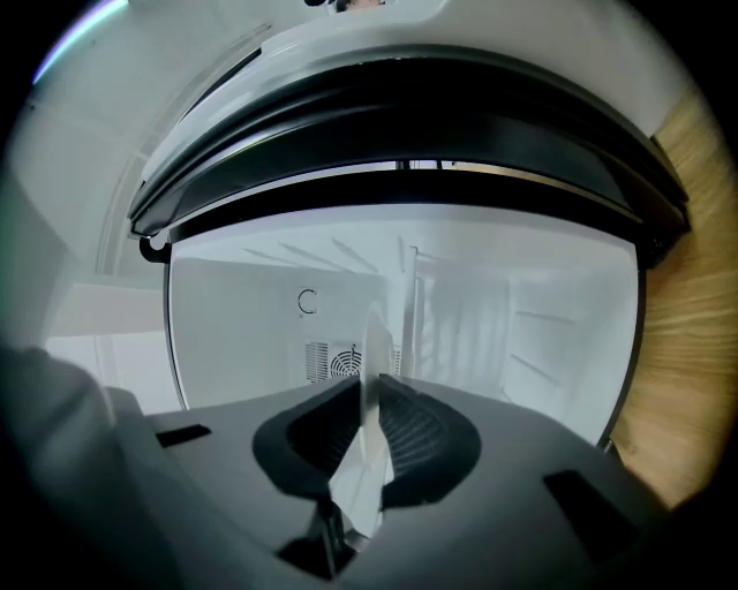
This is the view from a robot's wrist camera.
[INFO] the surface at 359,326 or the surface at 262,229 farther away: The surface at 359,326.
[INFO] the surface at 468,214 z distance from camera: 7.3 cm.
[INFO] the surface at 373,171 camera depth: 7.1 cm.
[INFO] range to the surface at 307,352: 31.1 cm.
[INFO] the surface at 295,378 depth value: 31.6 cm.
